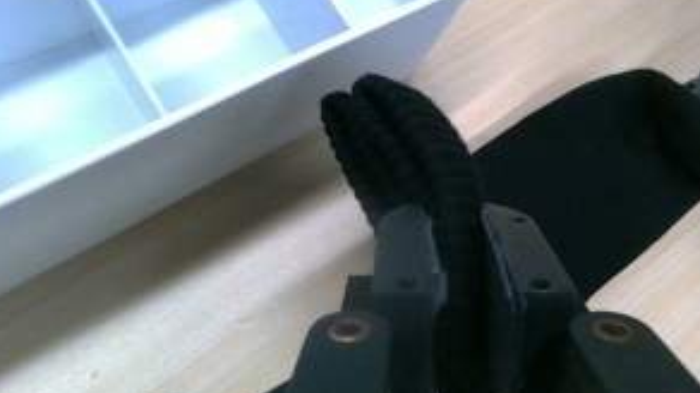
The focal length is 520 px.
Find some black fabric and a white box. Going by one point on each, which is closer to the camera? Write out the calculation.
Black fabric: pixel (602, 166), depth ≈ 24.3 cm
White box: pixel (121, 56), depth ≈ 14.3 cm
Depths: 14.3 < 24.3
Closer to the camera: white box
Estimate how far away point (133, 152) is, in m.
0.118
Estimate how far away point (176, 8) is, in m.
0.204
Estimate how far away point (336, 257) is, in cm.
20.3
